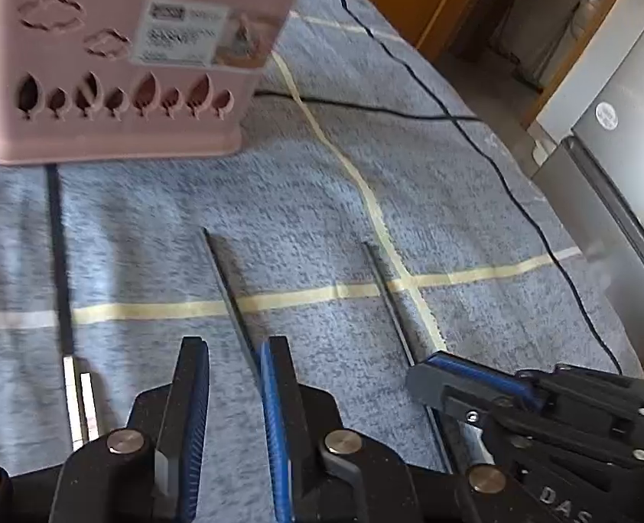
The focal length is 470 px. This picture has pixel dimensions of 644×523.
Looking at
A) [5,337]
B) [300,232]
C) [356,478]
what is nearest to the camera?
[356,478]

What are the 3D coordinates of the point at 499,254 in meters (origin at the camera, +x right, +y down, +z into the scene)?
(0.123, -0.003, 0.309)

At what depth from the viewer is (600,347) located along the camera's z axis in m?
0.299

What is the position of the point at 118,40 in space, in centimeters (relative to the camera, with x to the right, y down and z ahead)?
(-8.3, -9.3, 16.7)

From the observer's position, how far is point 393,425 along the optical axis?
193mm

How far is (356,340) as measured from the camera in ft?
0.691

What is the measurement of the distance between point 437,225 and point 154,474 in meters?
0.243

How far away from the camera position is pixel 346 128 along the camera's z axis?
318 mm

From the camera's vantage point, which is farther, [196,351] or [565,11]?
[565,11]

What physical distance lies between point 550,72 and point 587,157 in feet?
10.718

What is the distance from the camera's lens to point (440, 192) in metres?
0.315

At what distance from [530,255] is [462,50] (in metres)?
3.172

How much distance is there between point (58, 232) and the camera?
174 mm

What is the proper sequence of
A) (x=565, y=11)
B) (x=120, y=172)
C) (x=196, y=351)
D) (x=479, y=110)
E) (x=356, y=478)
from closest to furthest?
1. (x=356, y=478)
2. (x=196, y=351)
3. (x=120, y=172)
4. (x=479, y=110)
5. (x=565, y=11)

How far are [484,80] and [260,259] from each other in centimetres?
323.5

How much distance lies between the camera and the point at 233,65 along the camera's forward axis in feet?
0.684

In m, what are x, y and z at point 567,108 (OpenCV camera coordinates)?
(1.519, -0.871, 2.451)

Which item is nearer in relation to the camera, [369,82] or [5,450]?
[5,450]

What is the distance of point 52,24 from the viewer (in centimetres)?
14.6

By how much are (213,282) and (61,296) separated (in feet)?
0.212

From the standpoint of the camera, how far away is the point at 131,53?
0.576 ft

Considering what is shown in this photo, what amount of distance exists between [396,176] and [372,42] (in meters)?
0.233

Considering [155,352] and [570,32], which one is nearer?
[155,352]
